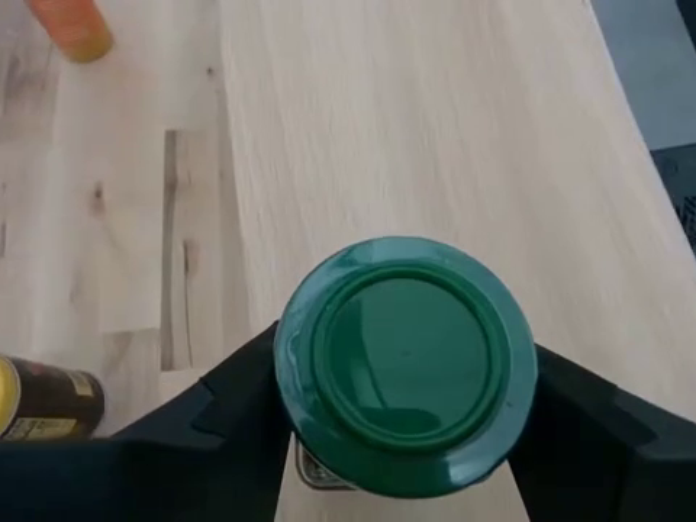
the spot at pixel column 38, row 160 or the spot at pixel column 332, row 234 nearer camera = spot at pixel column 332, row 234
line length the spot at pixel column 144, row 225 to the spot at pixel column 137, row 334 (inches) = 3
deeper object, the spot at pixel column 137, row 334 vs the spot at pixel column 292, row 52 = spot at pixel column 137, row 334
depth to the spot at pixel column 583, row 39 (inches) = 10
